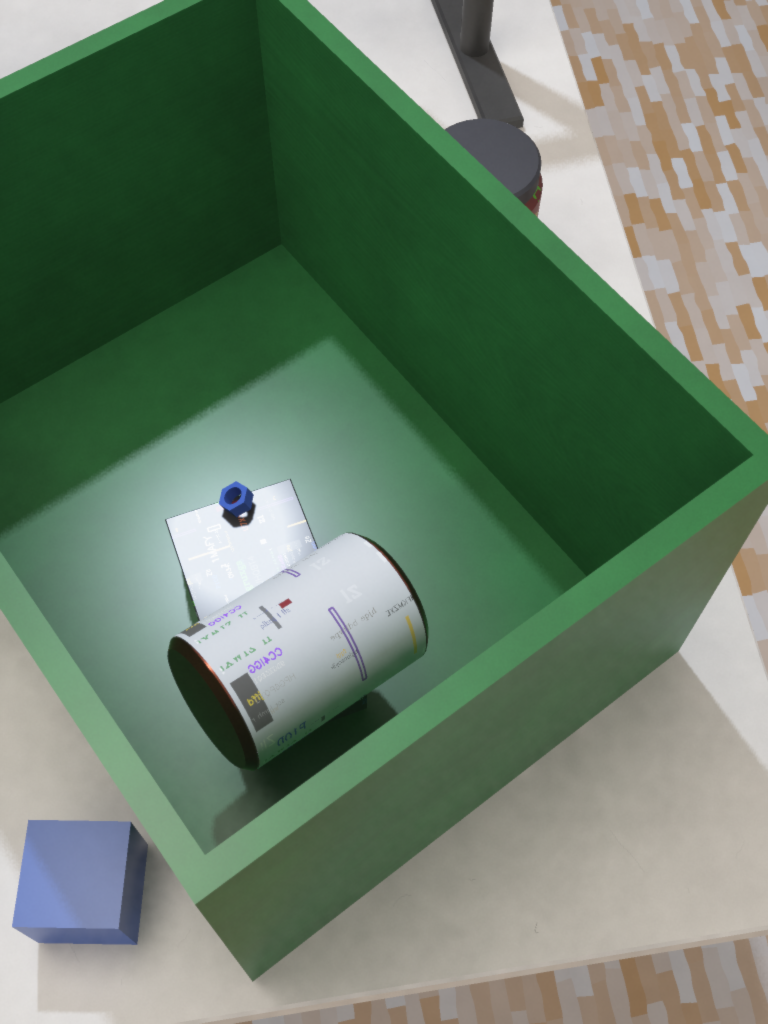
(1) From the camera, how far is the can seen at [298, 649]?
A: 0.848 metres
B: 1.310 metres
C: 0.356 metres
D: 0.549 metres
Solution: D
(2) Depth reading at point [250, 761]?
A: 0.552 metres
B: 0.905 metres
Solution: A
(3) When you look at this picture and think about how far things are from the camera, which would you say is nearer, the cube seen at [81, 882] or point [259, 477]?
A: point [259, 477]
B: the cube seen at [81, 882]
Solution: B
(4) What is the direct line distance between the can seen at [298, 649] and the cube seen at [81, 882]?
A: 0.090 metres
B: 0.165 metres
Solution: B
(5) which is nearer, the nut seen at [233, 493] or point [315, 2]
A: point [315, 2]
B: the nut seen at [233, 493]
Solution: B
